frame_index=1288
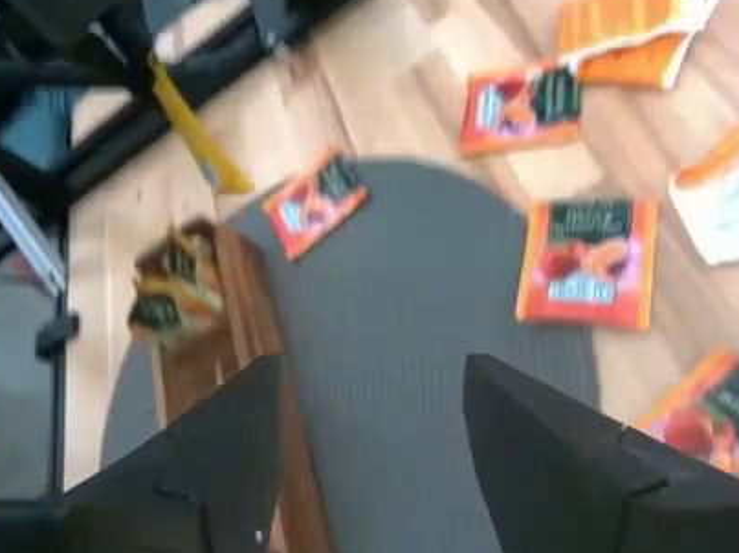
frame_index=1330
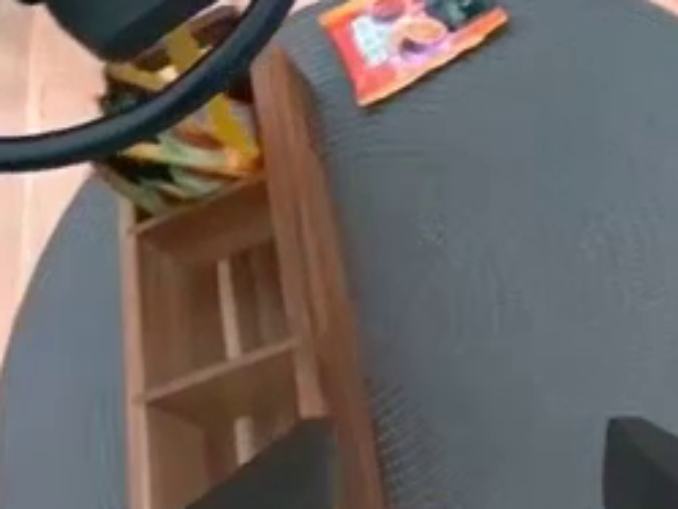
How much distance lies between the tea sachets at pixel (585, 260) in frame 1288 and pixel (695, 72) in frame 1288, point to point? 13.1 centimeters
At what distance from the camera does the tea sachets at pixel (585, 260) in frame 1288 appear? 33.1 centimeters
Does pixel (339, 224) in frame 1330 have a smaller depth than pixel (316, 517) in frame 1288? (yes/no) no
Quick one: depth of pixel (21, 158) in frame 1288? 59.2 centimeters
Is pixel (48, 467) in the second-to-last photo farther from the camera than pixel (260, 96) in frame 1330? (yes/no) yes
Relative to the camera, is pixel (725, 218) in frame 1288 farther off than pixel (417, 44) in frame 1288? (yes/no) no
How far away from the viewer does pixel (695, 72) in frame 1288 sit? 35.3 centimeters
